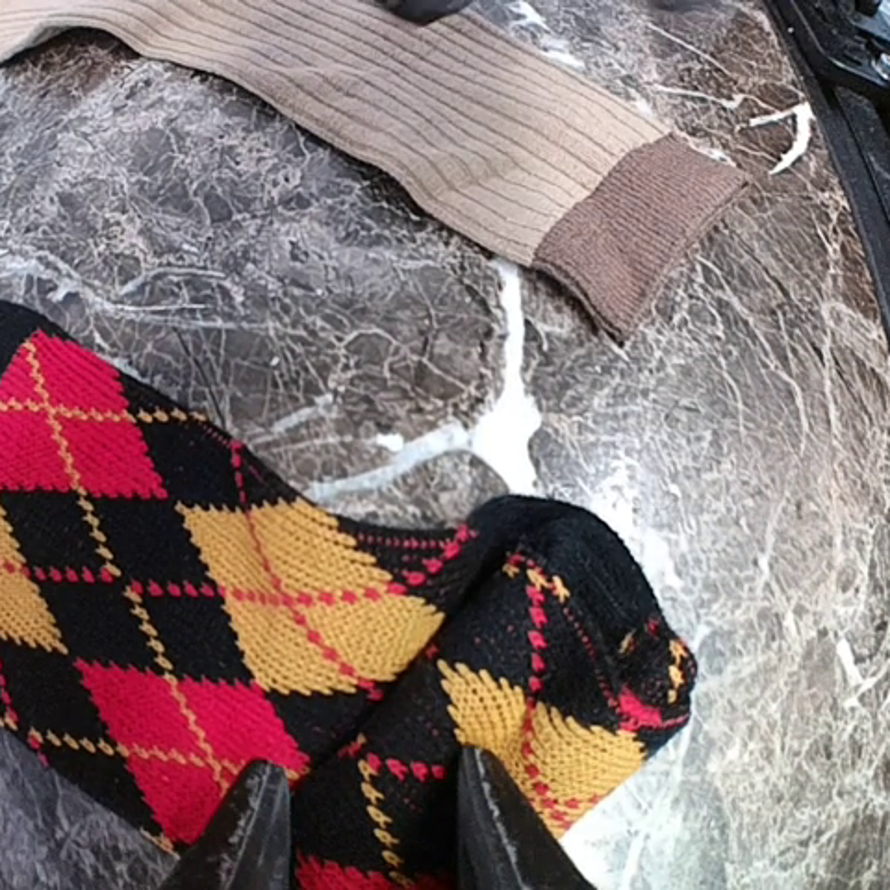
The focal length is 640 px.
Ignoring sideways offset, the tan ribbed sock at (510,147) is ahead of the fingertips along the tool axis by 4.2 in.
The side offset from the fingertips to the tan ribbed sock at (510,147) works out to 1.5 in to the right.
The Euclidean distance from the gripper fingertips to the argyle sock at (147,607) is 1.9 in.
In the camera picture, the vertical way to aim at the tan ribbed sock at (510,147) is up.
